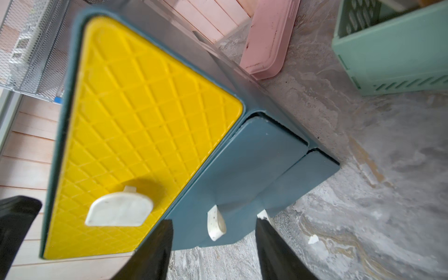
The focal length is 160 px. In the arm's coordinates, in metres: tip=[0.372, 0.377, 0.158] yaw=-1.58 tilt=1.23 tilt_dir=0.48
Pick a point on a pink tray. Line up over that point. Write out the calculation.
Pink tray: pixel (269, 41)
Going straight down, the gripper lands at: (318, 230)
Offset right in the picture ≈ 0.015 m, after correcting for the viewing angle (in raw pixels, the point is left of the landing spot)
Offset up in the picture ≈ 0.268 m
Picture right, in the arm's axes = (cos(yaw), sin(yaw)) = (cos(-1.58), sin(-1.58)) = (-0.009, -1.000)
Picture up, in the arm's axes = (-sin(yaw), cos(yaw)) = (1.000, -0.009)
Move = offset right × picture right + offset up × picture up = 0.015 × (-0.009, -1.000) + 0.268 × (1.000, -0.009) = (0.268, -0.017) m
Goal = tip + move = (0.372, 0.377) + (0.268, -0.017) = (0.640, 0.360) m
Distance to move = √(0.268² + (-0.017)²) = 0.269 m
Already lined up (within 0.02 m)? 0.269 ≥ 0.02, so no
